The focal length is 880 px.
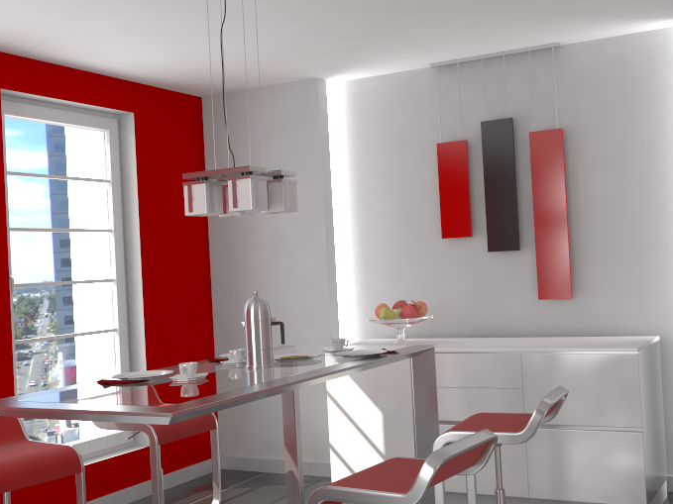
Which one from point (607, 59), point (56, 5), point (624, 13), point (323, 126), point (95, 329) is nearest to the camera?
point (56, 5)

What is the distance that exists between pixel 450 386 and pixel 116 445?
214 cm

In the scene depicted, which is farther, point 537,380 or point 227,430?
point 227,430

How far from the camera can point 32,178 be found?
506cm

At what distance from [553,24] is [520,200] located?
1094 millimetres

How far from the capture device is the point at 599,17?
15.0 feet

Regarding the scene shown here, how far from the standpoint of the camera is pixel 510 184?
524 cm

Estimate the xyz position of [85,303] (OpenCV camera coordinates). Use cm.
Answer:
(-150, 31, 535)

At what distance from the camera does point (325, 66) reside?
5.44 metres

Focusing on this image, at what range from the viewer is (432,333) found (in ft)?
18.3

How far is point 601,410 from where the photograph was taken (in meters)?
4.37

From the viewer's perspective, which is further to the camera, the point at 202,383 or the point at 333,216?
the point at 333,216

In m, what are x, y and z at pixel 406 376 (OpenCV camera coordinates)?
(0.40, 0.70, 4.92)

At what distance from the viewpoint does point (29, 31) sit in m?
4.40

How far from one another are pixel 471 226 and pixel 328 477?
6.14 feet

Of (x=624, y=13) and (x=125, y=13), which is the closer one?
(x=125, y=13)

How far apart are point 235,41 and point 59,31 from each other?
0.89 metres

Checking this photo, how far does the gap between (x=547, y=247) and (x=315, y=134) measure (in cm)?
168

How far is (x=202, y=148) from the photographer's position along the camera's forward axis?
6.19 metres

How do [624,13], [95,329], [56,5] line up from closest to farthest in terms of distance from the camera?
1. [56,5]
2. [624,13]
3. [95,329]

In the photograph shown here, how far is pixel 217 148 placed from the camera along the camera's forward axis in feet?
20.2

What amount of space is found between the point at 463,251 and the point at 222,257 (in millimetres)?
1721

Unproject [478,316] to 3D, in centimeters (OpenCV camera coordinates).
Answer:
(88, 40, 542)
